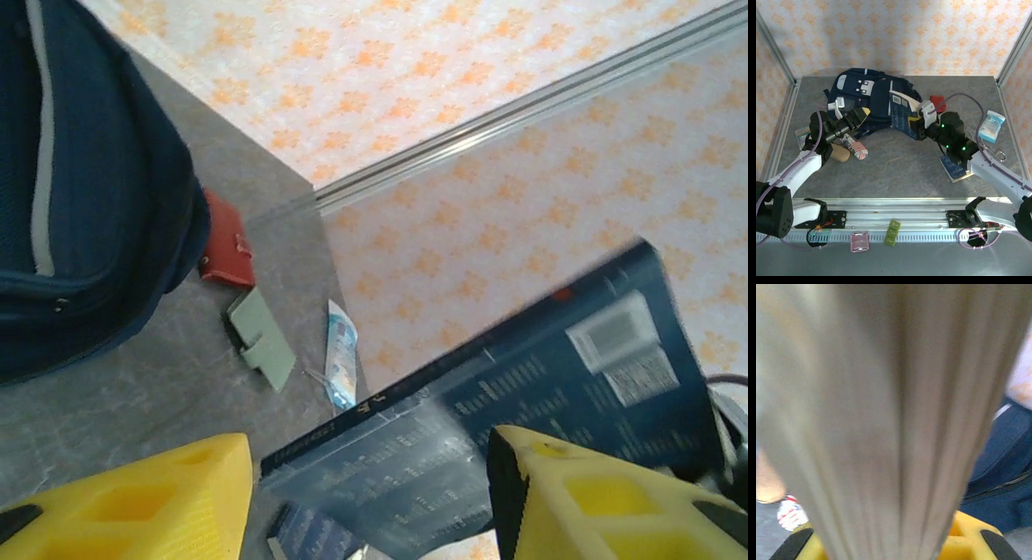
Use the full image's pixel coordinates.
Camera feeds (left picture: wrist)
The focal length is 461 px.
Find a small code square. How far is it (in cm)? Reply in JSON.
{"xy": [645, 376], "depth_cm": 18.2}
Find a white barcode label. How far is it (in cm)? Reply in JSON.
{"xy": [608, 334], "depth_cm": 16.6}
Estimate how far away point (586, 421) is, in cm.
19.4
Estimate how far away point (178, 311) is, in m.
0.42
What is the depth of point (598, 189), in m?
0.77
